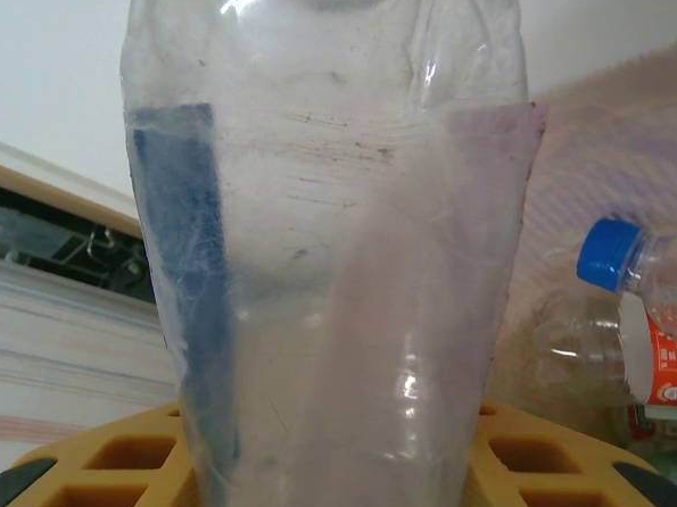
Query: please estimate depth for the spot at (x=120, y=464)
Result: About 6.5 centimeters.
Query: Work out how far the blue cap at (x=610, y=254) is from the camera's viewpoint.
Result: 19.0 centimeters.
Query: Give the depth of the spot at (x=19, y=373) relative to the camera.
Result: It's roughly 77.2 centimeters from the lens.
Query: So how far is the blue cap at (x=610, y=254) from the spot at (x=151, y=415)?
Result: It's about 18.8 centimeters.
